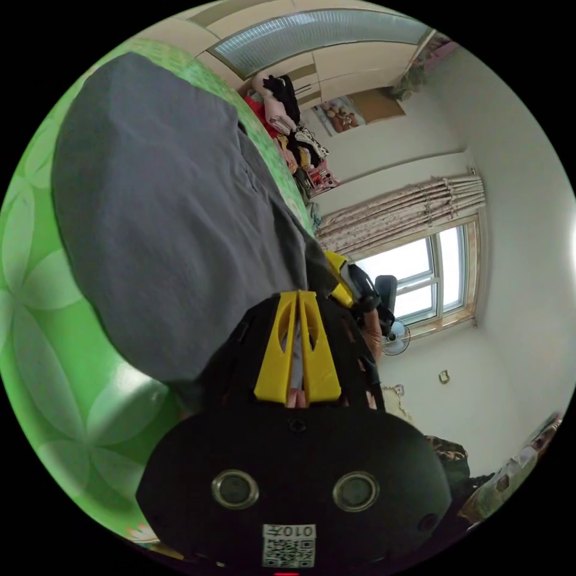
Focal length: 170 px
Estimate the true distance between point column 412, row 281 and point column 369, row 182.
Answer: approx. 1916 mm
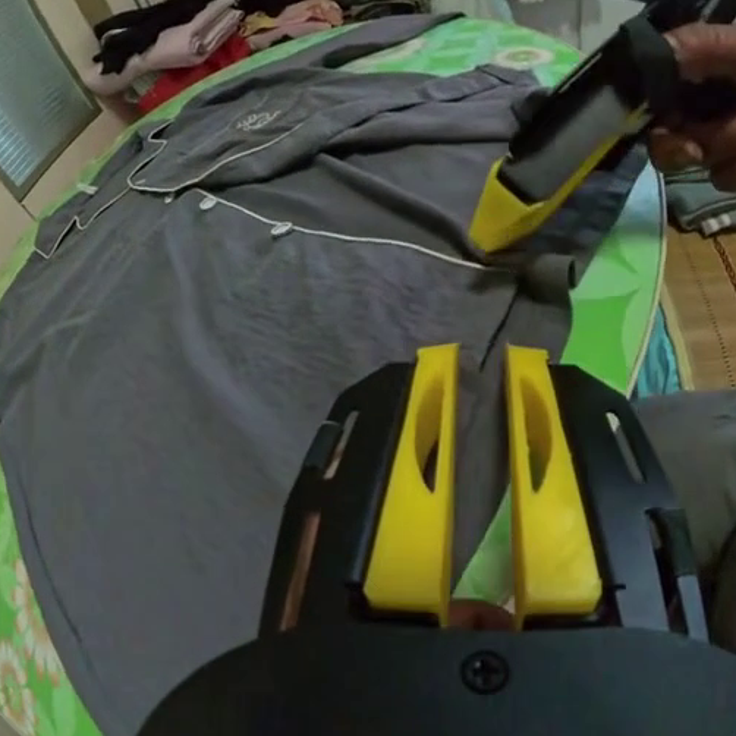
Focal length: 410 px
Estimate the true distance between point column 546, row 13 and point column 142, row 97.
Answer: approx. 1979 mm
